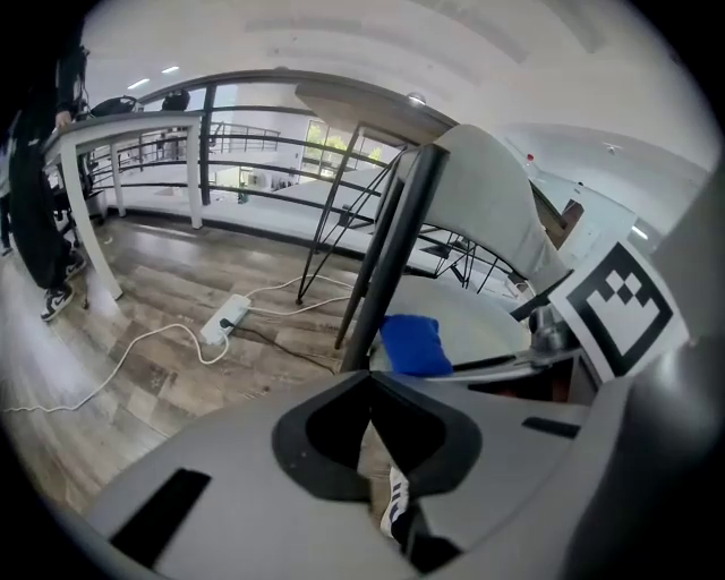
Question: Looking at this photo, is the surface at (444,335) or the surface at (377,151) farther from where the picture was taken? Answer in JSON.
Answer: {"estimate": "surface at (377,151)"}

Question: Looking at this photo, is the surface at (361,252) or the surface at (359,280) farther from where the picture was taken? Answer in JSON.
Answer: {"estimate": "surface at (361,252)"}

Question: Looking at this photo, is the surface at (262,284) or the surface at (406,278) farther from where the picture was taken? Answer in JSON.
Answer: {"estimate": "surface at (262,284)"}

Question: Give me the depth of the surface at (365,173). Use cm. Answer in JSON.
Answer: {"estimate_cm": 89.9}

